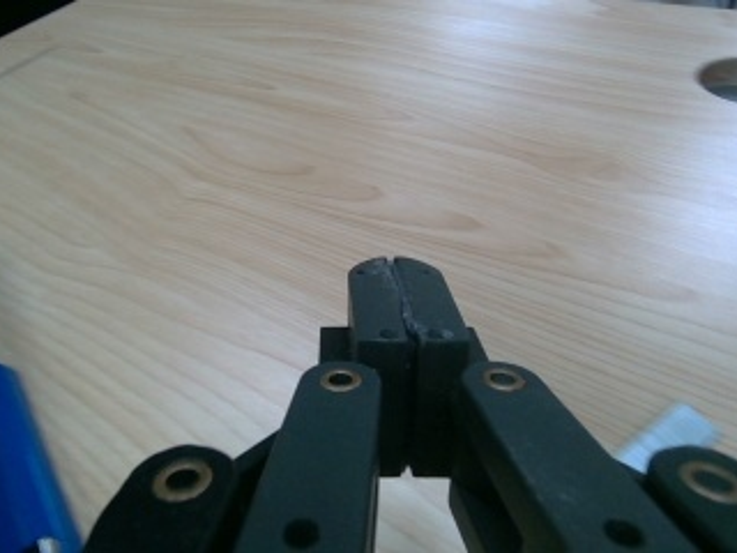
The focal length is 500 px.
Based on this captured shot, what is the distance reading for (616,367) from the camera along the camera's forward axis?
0.170m

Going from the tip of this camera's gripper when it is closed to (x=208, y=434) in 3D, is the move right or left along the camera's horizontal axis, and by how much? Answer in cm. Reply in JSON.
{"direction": "left", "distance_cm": 6.0}

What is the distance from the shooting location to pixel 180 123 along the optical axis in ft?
0.996

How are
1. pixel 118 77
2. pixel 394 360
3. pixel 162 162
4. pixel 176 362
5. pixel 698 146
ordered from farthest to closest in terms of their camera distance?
pixel 118 77 → pixel 162 162 → pixel 698 146 → pixel 176 362 → pixel 394 360

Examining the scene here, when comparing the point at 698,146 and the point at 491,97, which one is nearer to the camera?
the point at 698,146

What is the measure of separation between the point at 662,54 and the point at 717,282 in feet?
0.570

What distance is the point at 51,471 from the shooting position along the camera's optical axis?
161mm

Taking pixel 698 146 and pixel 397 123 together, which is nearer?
pixel 698 146

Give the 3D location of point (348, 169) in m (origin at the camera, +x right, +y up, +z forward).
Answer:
(-0.010, 0.055, 0.256)

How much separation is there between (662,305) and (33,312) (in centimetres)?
25.6

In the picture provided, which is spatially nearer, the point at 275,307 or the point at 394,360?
the point at 394,360

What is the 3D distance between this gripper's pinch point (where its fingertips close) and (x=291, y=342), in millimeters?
87

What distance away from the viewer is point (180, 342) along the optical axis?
0.196 m

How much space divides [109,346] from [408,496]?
0.431 feet

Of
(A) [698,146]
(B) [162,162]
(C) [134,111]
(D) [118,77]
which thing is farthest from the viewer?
(D) [118,77]

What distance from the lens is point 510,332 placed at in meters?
0.184

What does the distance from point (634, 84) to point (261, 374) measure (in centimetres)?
25.2

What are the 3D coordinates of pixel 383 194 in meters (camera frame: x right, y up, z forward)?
(0.007, 0.039, 0.240)

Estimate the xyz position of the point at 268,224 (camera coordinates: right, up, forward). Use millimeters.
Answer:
(-47, 24, 235)

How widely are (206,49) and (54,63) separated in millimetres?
128

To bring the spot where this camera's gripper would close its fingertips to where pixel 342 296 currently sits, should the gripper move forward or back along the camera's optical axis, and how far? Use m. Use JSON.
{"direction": "forward", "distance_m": 0.090}

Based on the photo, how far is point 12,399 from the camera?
0.174 metres

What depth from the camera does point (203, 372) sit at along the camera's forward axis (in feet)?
0.610

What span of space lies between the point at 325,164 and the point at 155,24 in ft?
0.870

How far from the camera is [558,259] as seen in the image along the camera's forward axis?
0.203 m

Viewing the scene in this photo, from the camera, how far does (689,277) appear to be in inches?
7.53

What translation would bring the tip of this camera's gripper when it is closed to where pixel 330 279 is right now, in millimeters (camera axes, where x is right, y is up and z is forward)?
(-21, 5, 96)
